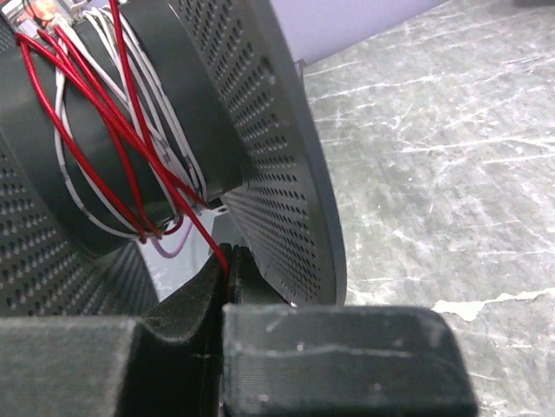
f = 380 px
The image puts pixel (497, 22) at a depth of 512 mm.
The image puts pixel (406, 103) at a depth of 491 mm.
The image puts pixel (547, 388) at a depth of 247 mm.
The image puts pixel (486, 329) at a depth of 284 mm.
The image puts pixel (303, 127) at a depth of 98 mm.
